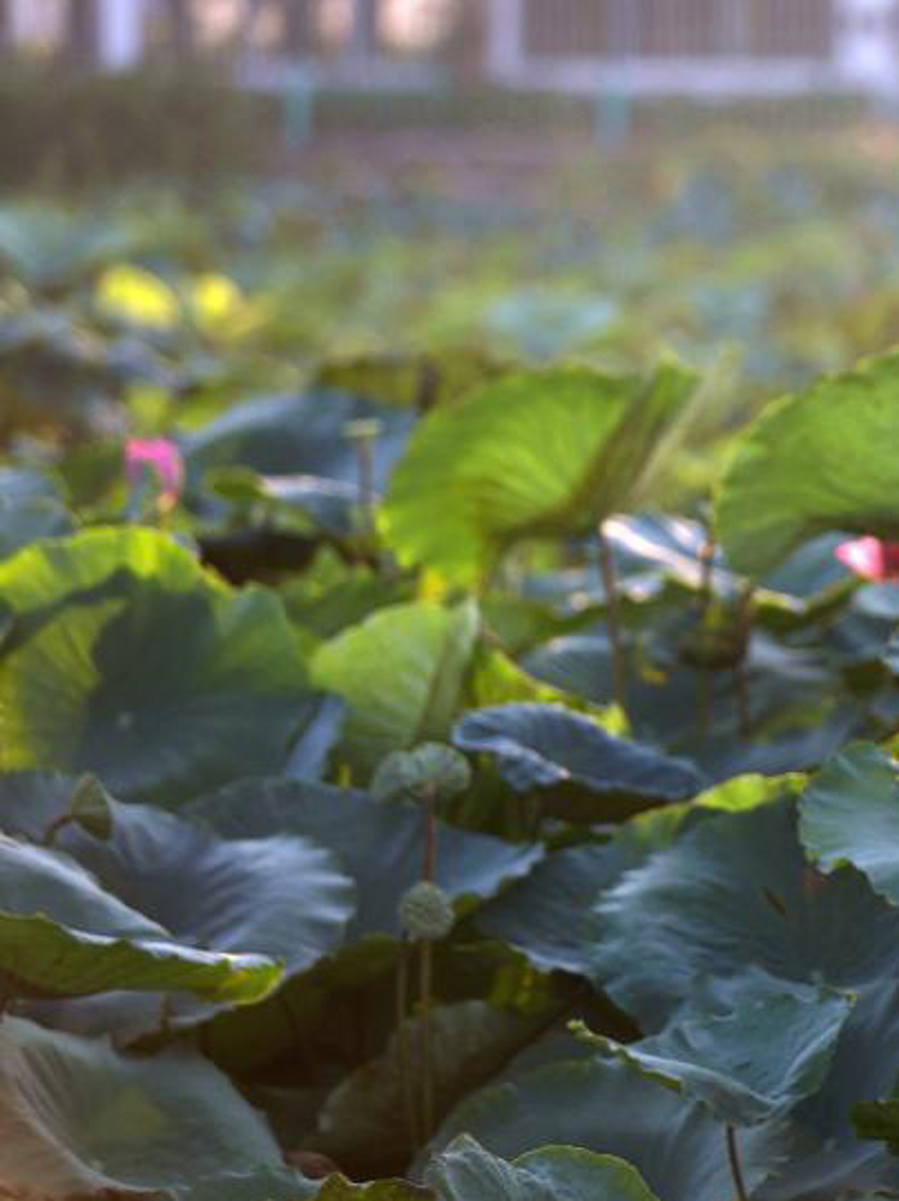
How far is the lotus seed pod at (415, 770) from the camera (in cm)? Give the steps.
Edge pixels: (372, 775), (472, 775)
Physical size ≈ 11.1 cm
Size in pixels = 472 − 372 = 100 px
Focal length ≈ 12600 px
Depth = focal length × physical size / size in pixels = 12600 × 11.1 / 100 = 1398.6 cm
